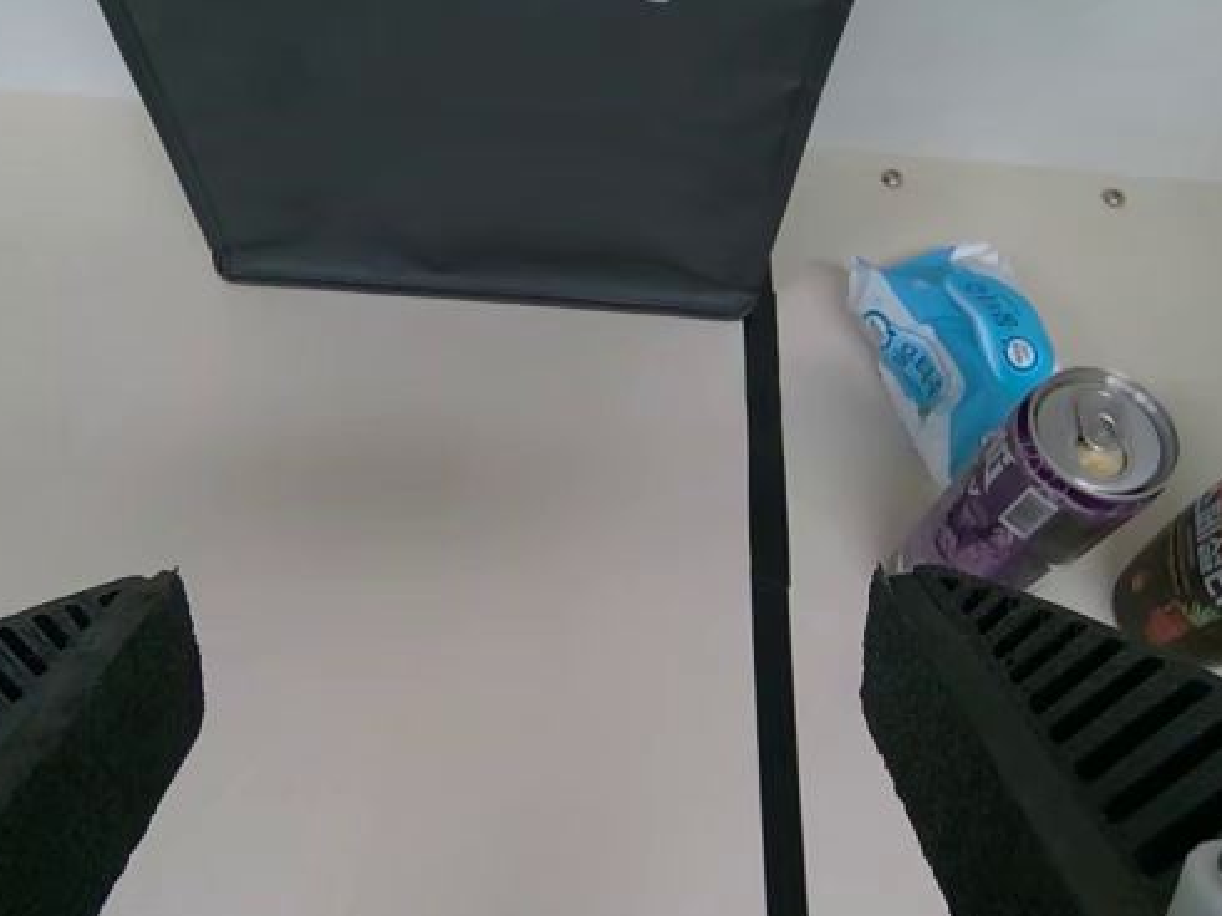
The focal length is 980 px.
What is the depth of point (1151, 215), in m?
0.591
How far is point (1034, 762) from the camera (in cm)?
7.9
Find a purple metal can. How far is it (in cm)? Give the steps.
Location: (1083, 454)
Opposite edges: (983, 446), (1089, 547)
Size in the image = sqrt((1089 - 983)^2 + (547 - 446)^2) = 146 px
Physical size: about 5.3 cm
Depth = focal length * physical size / size in the image = 980 * 5.3 / 146 = 35.6 cm
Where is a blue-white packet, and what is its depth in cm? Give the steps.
Location: (961, 342)
Opposite edges: (885, 379), (1029, 307)
Size in the image = sqrt((1029 - 885)^2 + (379 - 307)^2) = 161 px
Physical size: about 7.8 cm
Depth = focal length * physical size / size in the image = 980 * 7.8 / 161 = 47.5 cm
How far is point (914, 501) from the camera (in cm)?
49.5
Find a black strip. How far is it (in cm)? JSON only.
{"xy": [762, 374], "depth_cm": 52.0}
